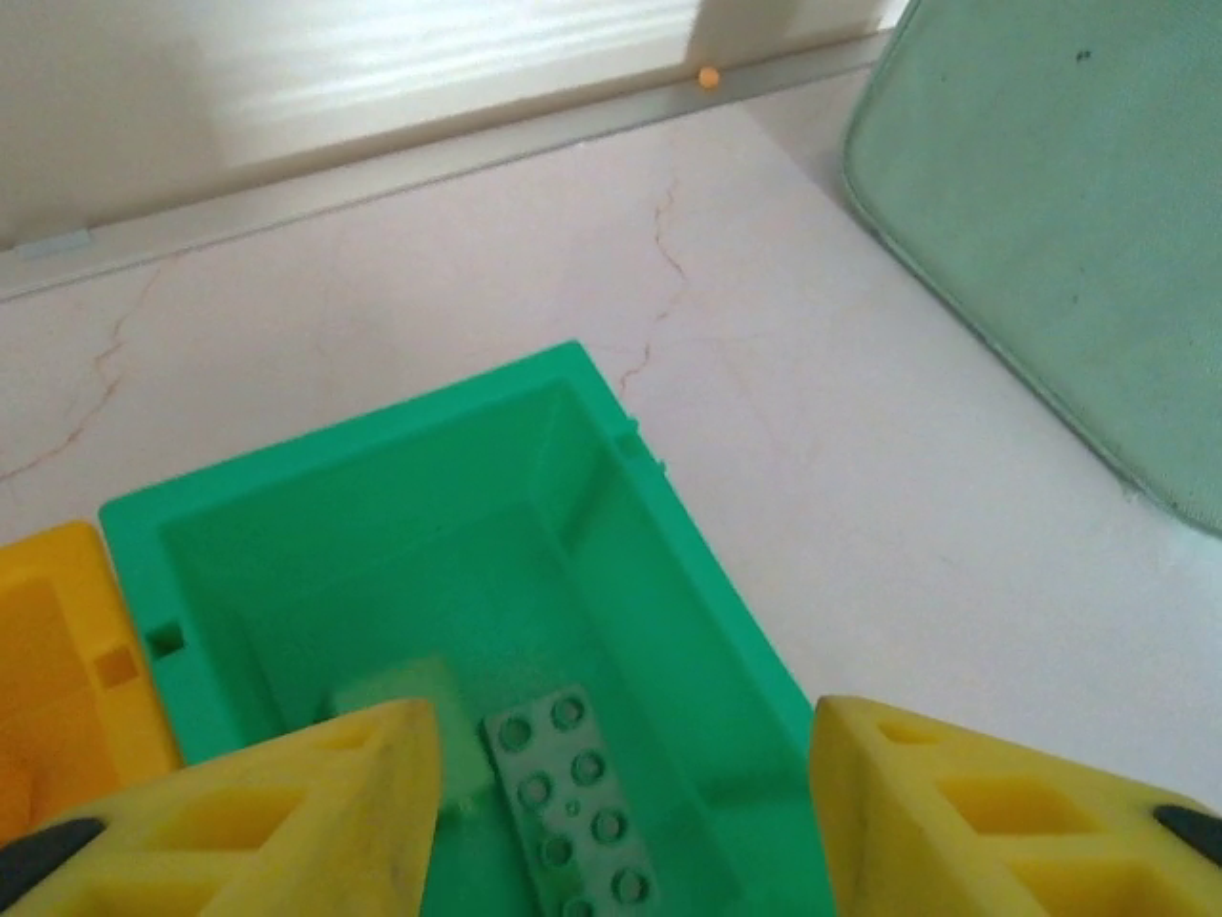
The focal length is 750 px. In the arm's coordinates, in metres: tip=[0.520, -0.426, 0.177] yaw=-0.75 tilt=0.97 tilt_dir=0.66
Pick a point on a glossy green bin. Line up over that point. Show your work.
Glossy green bin: pixel (346, 461)
Where the gripper would land: (511, 813)
Offset right in the image ≈ -0.051 m
Offset up in the image ≈ 0.071 m
Image right, in the arm's axes = (cos(yaw), sin(yaw)) = (cos(-0.75), sin(-0.75)) = (0.732, -0.682)
Image up, in the arm's axes = (-sin(yaw), cos(yaw)) = (0.682, 0.732)
Move = offset right × image right + offset up × image up = -0.051 × (0.732, -0.682) + 0.071 × (0.682, 0.732) = (0.011, 0.087) m
Target = tip + move = (0.520, -0.426) + (0.011, 0.087) = (0.531, -0.339) m
Length of the move = √(0.011² + 0.087²) = 0.088 m
Lined up to begin with (within 0.02 m)? 0.088 ≥ 0.02, so no
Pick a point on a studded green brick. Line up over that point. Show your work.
Studded green brick: pixel (571, 793)
Where the gripper would land: (511, 813)
Offset right in the image ≈ 0.017 m
Offset up in the image ≈ 0.005 m
Image right, in the arm's axes = (cos(yaw), sin(yaw)) = (cos(-0.75), sin(-0.75)) = (0.732, -0.682)
Image up, in the arm's axes = (-sin(yaw), cos(yaw)) = (0.682, 0.732)
Move = offset right × image right + offset up × image up = 0.017 × (0.732, -0.682) + 0.005 × (0.682, 0.732) = (0.016, -0.008) m
Target = tip + move = (0.520, -0.426) + (0.016, -0.008) = (0.536, -0.434) m
Length of the move = √(0.016² + (-0.008)²) = 0.018 m
Lined up to begin with (within 0.02 m)? 0.018 < 0.02, so yes
